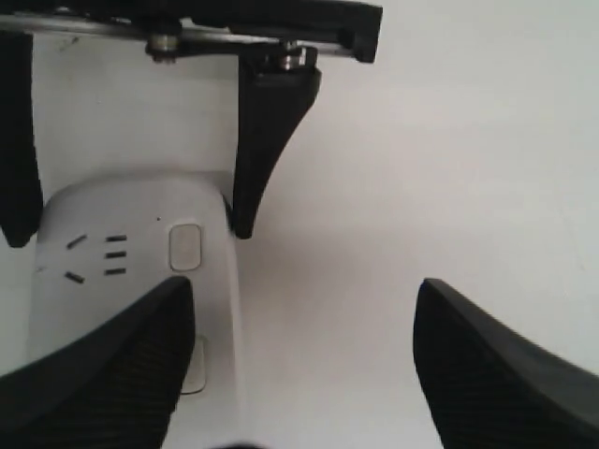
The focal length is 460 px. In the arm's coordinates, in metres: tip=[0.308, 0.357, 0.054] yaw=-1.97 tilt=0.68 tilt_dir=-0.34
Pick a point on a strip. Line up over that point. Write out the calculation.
Strip: pixel (122, 263)
Going straight down, the gripper lands at: (305, 343)
Offset right in the image ≈ -0.067 m
Offset up in the image ≈ 0.026 m
Image right, in the arm's axes = (cos(yaw), sin(yaw)) = (cos(-1.97), sin(-1.97)) = (-0.389, -0.921)
Image up, in the arm's axes = (-sin(yaw), cos(yaw)) = (0.921, -0.389)
Move = offset right × image right + offset up × image up = -0.067 × (-0.389, -0.921) + 0.026 × (0.921, -0.389) = (0.050, 0.052) m
New position = tip + move = (0.308, 0.357) + (0.050, 0.052) = (0.358, 0.409) m
Length of the move = √(0.050² + 0.052²) = 0.072 m
Lined up already (within 0.02 m)? 0.072 ≥ 0.02, so no
